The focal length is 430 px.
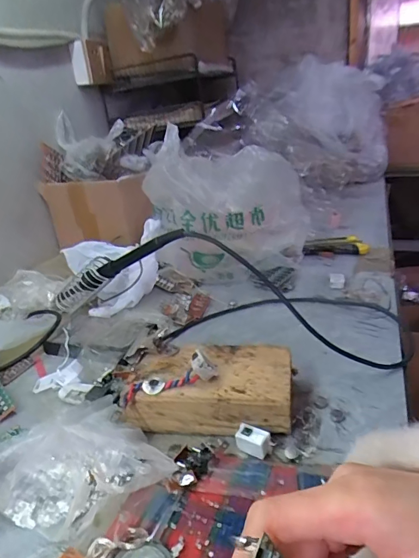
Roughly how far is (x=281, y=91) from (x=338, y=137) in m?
0.185

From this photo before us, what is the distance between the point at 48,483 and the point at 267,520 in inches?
8.95

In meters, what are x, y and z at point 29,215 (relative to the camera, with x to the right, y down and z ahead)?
(-0.334, -0.118, 0.799)

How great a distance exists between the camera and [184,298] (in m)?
0.603

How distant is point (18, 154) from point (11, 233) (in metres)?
0.140

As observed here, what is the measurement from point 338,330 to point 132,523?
305 mm

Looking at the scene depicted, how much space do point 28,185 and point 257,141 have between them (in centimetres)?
44.3

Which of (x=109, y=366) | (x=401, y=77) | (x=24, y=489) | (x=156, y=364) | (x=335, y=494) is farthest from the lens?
(x=401, y=77)

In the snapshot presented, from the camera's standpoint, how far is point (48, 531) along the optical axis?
29.6cm

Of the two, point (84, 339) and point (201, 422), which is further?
point (84, 339)

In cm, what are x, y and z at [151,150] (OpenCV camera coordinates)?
(-11.0, -24.1, 80.7)

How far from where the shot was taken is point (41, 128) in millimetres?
790

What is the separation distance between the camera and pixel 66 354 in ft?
1.613

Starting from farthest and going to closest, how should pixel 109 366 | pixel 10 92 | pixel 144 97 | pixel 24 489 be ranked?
1. pixel 144 97
2. pixel 10 92
3. pixel 109 366
4. pixel 24 489

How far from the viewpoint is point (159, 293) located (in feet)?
2.046

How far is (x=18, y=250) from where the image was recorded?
0.773m

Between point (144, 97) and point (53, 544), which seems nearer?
point (53, 544)

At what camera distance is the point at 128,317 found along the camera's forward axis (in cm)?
55.5

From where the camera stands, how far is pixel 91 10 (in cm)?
83.8

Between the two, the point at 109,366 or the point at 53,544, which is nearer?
the point at 53,544

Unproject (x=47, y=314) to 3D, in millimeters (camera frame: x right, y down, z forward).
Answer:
(-210, 45, 554)

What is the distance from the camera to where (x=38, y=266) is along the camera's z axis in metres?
0.806

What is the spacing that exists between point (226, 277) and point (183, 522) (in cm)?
37.7
